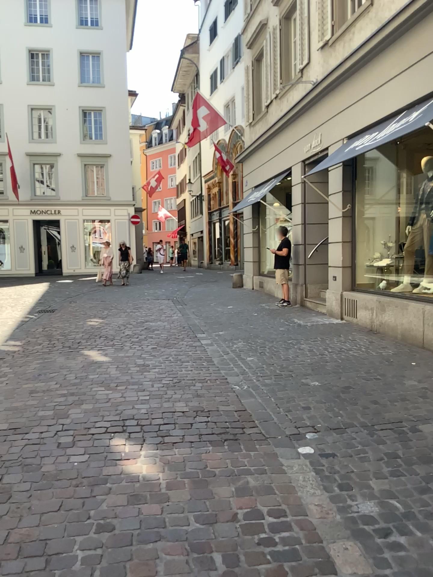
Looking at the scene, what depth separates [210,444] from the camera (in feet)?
10.4

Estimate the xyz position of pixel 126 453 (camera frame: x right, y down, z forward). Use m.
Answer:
(-0.57, 1.04, 3.00)

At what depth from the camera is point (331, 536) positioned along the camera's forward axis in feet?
7.11

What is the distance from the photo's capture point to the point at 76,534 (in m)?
2.17

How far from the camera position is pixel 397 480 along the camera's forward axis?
267 cm

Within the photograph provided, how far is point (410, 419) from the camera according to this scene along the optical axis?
139 inches

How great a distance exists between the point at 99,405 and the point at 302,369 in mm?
2133

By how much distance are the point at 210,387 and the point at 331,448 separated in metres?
1.57

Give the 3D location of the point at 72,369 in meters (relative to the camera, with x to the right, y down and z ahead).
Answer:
(-1.48, 0.84, 4.89)

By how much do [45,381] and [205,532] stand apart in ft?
9.22

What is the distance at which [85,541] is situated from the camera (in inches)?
83.3

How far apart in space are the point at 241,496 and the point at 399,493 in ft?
2.74

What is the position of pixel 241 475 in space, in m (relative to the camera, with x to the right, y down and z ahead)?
(0.14, 1.07, 2.72)

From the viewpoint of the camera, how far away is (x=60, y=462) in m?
2.88

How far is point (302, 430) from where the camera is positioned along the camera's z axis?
3406 mm

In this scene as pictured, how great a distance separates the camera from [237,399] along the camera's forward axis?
13.5ft
